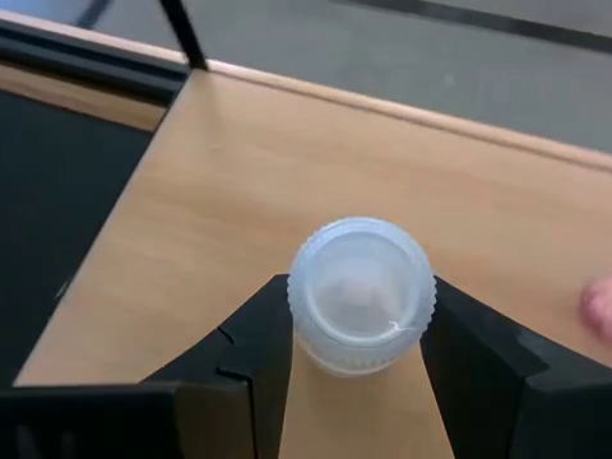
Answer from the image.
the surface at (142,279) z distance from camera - 15.6 centimeters
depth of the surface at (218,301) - 15.1 centimeters
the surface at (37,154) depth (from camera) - 24.0 centimeters
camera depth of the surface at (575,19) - 133.4 centimeters
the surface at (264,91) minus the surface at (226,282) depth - 3.1 centimeters
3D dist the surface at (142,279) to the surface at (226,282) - 3.2 centimeters
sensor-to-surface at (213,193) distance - 16.7 centimeters
